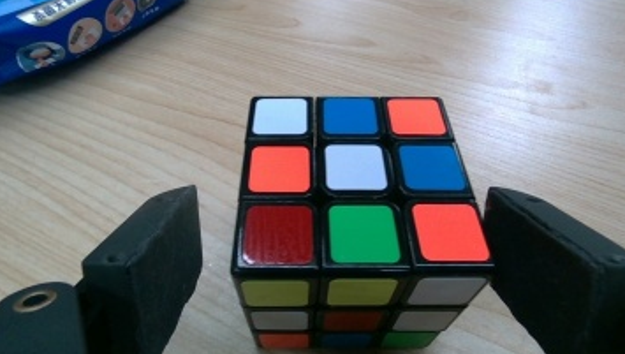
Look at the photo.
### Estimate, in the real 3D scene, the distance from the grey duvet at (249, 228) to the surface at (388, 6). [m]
Not in the image

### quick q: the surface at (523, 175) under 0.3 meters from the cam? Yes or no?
Yes

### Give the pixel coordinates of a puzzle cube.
(354, 212)

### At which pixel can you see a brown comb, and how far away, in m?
No brown comb visible

